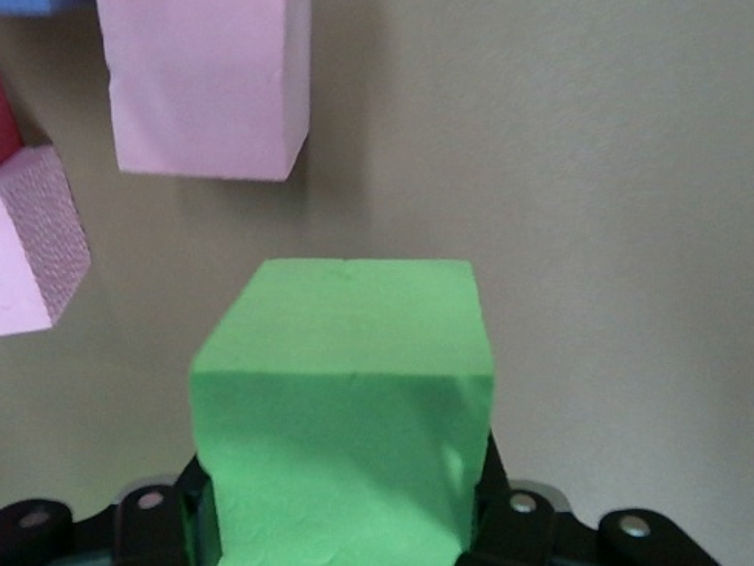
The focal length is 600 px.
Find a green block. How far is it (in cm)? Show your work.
Pixel: (344, 375)
Endpoints: (194, 428), (487, 431)
Size in the image = sqrt((487 - 194)^2 + (431 - 428)^2) = 293 px
True size ≈ 5.7 cm
Distance from the camera = focal length * true size / size in the image = 600 * 5.7 / 293 = 11.7 cm
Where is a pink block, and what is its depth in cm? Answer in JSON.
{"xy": [207, 62], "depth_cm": 19.0}
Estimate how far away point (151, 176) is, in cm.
27.0
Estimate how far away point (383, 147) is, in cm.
26.2
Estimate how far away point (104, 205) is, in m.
0.278
